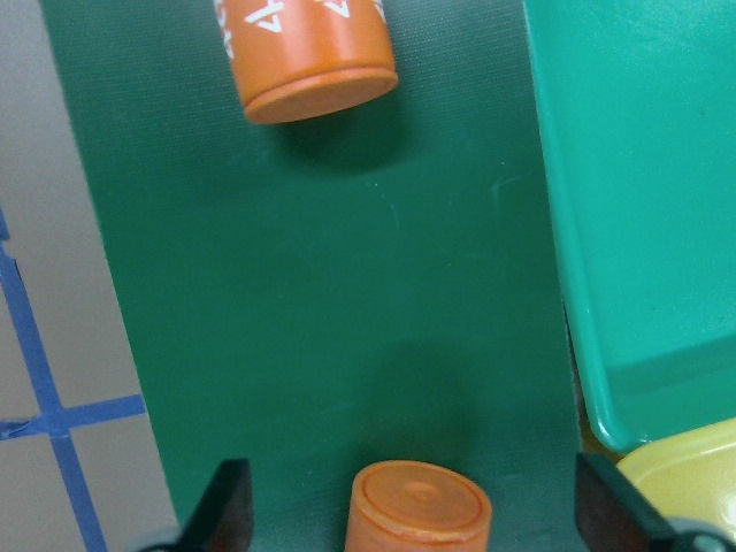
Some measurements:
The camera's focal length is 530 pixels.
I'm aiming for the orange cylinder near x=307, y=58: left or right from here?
Left, no doubt.
